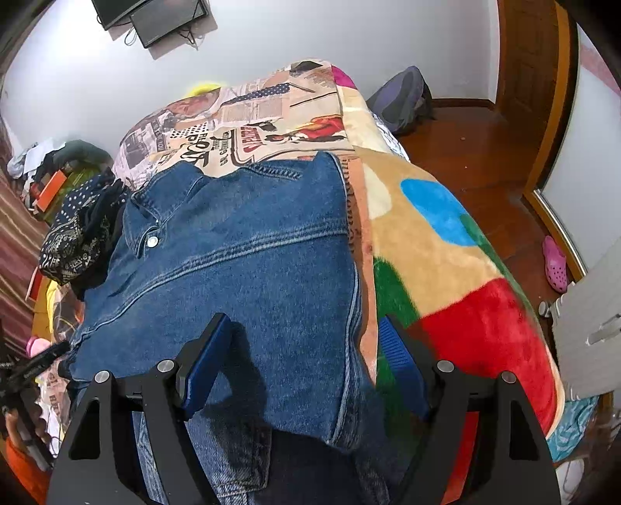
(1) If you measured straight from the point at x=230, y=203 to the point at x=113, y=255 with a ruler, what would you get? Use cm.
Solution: 26.1 cm
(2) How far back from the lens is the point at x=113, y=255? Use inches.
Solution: 12.3 in
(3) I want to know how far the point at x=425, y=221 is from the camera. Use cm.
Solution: 20.3 cm
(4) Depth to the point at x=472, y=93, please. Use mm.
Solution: 1166 mm
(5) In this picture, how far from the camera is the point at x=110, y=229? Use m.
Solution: 0.354 m
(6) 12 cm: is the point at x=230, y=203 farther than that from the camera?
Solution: yes
